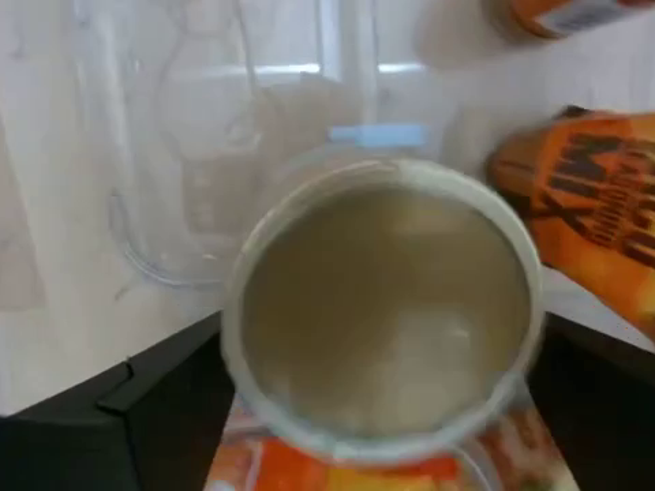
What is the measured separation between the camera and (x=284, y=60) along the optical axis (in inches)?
6.62

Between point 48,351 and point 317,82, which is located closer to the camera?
point 317,82

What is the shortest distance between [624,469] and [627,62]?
173 mm

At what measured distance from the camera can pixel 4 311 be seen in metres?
0.19

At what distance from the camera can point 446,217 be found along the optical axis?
8.6 centimetres

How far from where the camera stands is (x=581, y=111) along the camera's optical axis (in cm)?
17.7

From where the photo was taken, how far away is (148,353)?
0.255ft

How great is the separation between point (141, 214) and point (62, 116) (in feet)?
0.15

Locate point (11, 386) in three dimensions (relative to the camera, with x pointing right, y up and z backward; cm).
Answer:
(-14.0, -6.3, -19.6)

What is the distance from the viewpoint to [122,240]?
18.2cm

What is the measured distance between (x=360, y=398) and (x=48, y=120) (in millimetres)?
158

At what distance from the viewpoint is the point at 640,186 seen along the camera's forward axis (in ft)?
0.39

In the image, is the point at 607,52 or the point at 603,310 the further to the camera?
the point at 603,310

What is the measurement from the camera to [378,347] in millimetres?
88

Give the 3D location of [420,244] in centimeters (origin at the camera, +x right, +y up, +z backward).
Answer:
(1.8, 0.0, -8.6)

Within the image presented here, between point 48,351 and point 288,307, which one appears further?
point 48,351

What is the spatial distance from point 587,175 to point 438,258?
0.265 feet
